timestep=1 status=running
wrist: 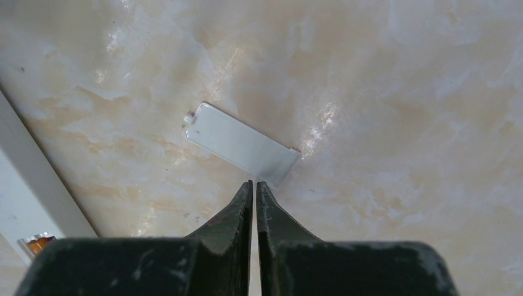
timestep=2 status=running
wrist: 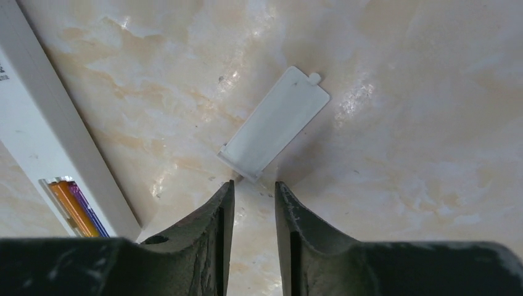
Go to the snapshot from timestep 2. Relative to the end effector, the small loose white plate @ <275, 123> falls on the right.
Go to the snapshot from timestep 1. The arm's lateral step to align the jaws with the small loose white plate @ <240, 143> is 0.8cm to the left.
